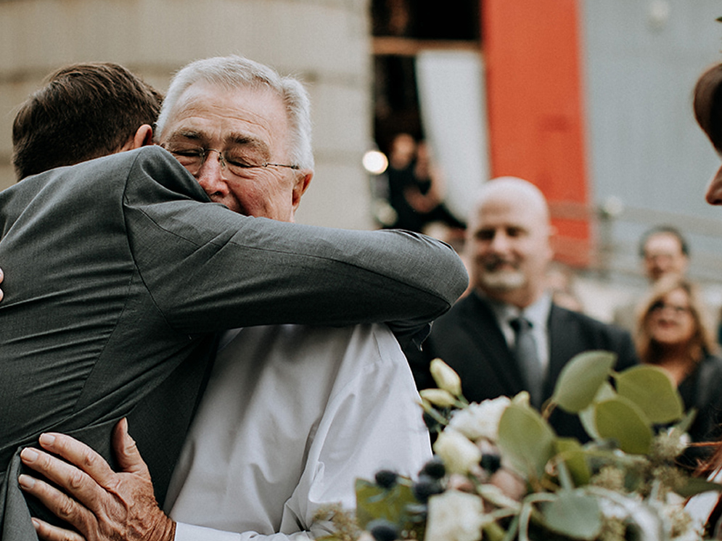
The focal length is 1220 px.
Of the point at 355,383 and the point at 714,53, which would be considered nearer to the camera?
the point at 355,383

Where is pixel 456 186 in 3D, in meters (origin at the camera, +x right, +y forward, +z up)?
(1.25, 16.51, 1.12)

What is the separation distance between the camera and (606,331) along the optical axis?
5209 mm

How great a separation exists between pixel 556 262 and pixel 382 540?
1466cm

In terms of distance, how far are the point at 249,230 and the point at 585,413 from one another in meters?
0.65

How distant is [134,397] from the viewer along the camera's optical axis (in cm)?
211

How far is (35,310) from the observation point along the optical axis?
2050 mm

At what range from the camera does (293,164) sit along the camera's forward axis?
2635 millimetres

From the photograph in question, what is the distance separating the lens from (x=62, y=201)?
2114 millimetres

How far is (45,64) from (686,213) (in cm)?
1087

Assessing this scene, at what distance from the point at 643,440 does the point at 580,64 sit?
1598 cm

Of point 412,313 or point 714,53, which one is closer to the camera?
point 412,313

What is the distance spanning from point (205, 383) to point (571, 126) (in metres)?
15.2

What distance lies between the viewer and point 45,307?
205 cm

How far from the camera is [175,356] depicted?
2.14 metres

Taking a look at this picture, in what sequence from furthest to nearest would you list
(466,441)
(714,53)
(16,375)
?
(714,53) > (16,375) > (466,441)

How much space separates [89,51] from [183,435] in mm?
9038

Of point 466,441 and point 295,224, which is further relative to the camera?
point 295,224

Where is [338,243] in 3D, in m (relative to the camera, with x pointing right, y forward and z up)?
(-0.04, 2.05, 0.05)

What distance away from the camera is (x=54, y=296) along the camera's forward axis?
205 centimetres

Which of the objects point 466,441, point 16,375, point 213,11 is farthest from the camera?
point 213,11

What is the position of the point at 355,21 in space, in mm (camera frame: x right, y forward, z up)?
(-57, 12078, 2448)

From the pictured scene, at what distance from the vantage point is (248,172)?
2.54 metres
